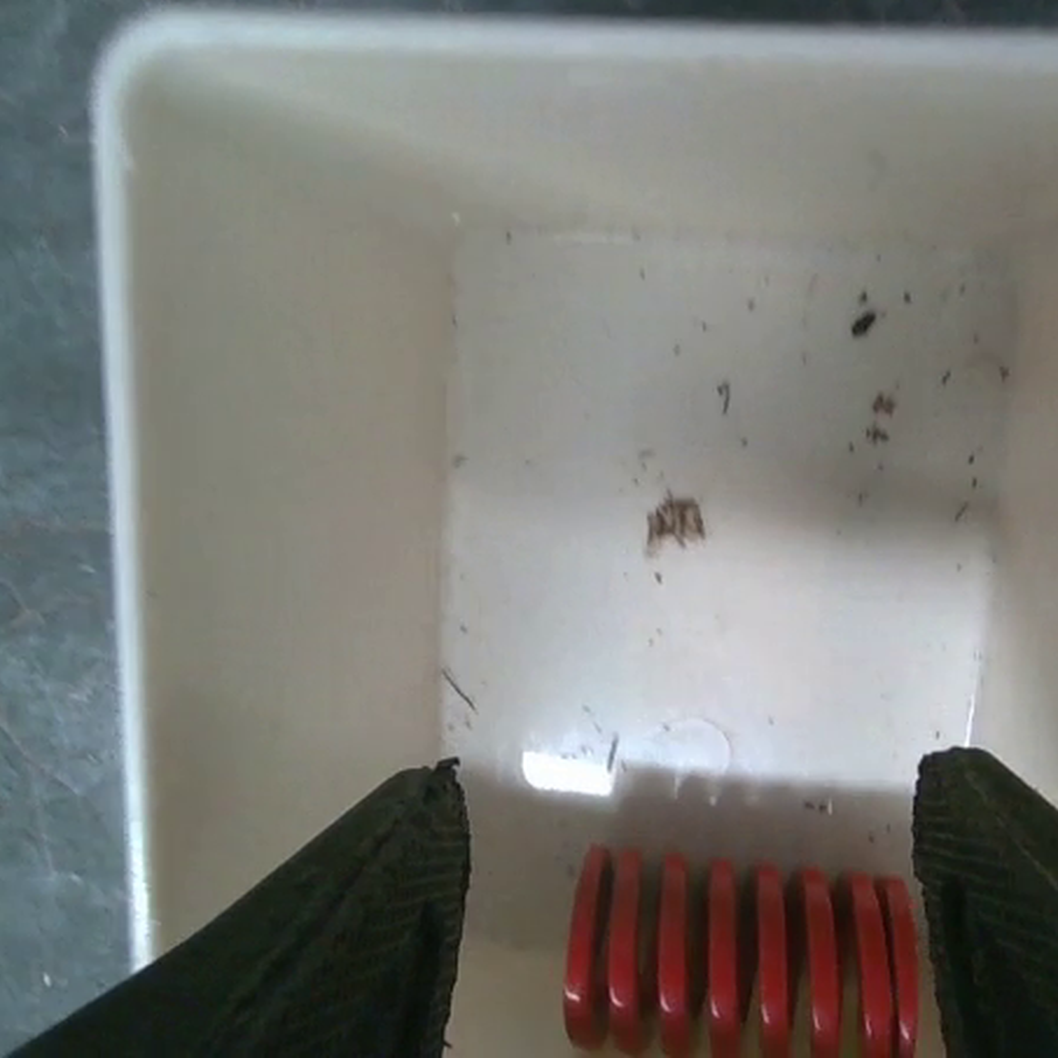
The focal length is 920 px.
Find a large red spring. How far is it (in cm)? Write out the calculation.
Pixel: (683, 958)
Edge pixels: (569, 946), (916, 976)
Apparent size = sqrt((916 - 569)^2 + (976 - 946)^2) = 348 px
Physical size ≈ 5.3 cm
Depth = focal length * physical size / apparent size = 920 * 5.3 / 348 = 14.0 cm
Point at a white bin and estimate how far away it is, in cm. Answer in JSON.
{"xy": [465, 288], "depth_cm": 15.0}
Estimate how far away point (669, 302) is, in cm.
14.6
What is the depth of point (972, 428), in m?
0.146
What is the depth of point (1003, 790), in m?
0.080
